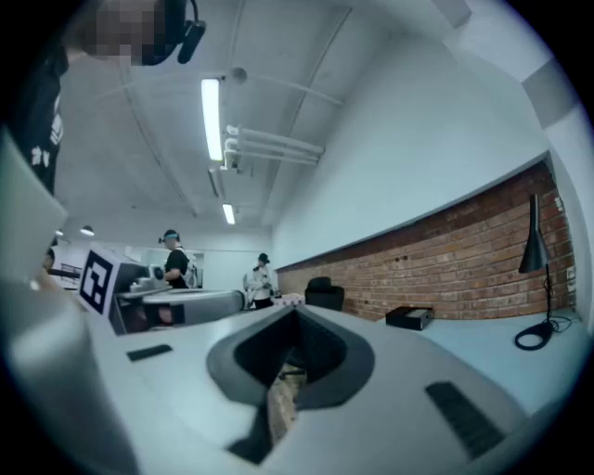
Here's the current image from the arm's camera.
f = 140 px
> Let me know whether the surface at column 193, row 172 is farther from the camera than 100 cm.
yes
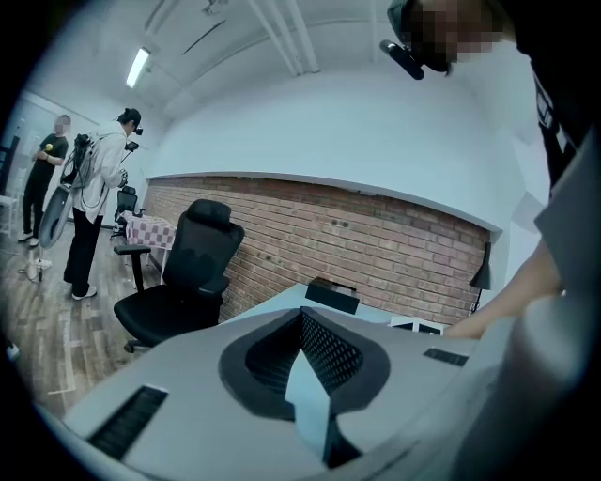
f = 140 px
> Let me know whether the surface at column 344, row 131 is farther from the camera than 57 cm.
yes
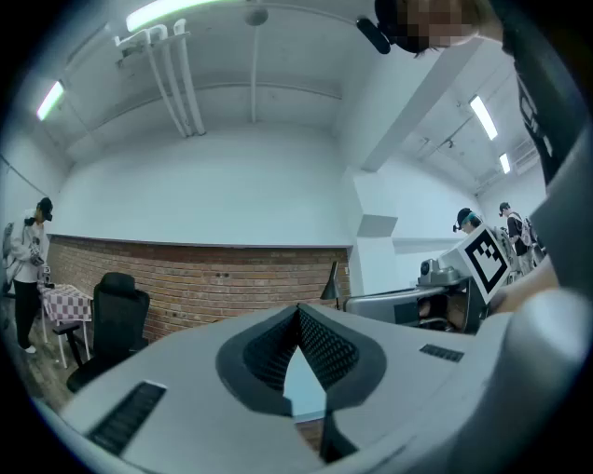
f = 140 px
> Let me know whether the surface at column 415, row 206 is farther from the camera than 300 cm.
no
